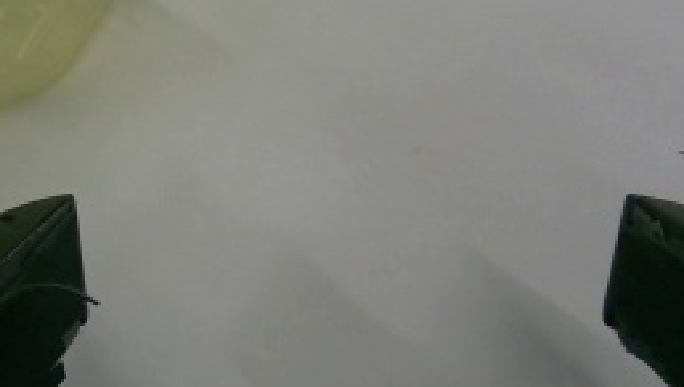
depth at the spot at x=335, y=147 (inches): 6
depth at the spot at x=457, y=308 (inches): 5
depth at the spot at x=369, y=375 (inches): 5
